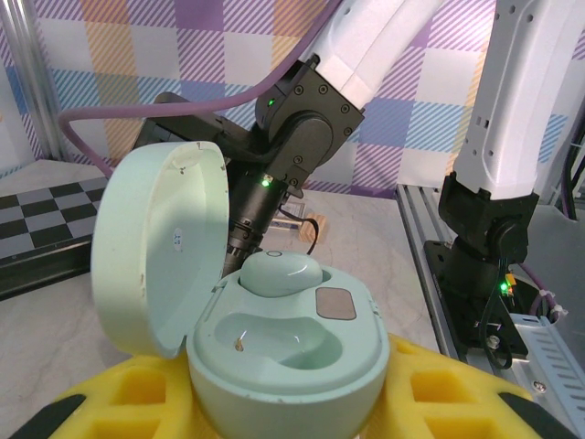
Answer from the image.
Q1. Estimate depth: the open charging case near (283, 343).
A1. 68 mm

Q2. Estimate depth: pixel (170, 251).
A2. 77 mm

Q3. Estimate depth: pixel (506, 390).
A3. 61 mm

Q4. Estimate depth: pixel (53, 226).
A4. 440 mm

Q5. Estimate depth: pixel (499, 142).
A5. 318 mm

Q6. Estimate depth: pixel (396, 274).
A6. 468 mm

